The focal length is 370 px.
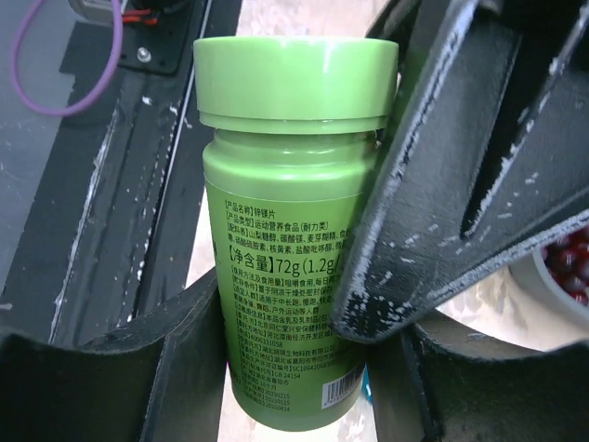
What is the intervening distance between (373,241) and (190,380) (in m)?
0.053

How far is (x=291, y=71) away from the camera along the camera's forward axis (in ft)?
0.229

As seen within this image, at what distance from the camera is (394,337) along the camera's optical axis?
93 millimetres

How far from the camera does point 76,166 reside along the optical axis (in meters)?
0.354

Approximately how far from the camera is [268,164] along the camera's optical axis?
80 millimetres

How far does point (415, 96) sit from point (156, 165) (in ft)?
1.125

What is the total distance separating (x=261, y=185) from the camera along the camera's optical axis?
80 mm

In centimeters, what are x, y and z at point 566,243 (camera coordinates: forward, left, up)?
(33.4, -25.5, -2.1)

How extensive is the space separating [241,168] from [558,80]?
0.062 metres

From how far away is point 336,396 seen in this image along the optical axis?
0.112m

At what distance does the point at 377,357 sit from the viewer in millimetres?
112

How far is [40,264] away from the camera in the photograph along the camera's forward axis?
326 millimetres

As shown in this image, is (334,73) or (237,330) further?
(237,330)

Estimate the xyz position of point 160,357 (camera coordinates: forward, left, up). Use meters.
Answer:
(0.066, 0.024, -0.025)

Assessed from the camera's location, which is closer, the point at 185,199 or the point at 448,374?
the point at 448,374

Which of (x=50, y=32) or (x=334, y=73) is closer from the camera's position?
(x=334, y=73)

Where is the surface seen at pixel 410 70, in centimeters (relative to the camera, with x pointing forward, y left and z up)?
(7.0, -2.2, 2.9)

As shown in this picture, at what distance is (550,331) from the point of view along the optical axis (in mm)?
357

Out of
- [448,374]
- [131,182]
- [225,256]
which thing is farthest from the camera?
[131,182]

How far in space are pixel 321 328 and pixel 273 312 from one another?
14 mm

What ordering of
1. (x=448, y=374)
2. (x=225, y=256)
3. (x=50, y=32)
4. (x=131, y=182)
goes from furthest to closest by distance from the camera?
1. (x=50, y=32)
2. (x=131, y=182)
3. (x=225, y=256)
4. (x=448, y=374)

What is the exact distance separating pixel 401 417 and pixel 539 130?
2.75 inches

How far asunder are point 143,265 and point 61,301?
0.240 feet
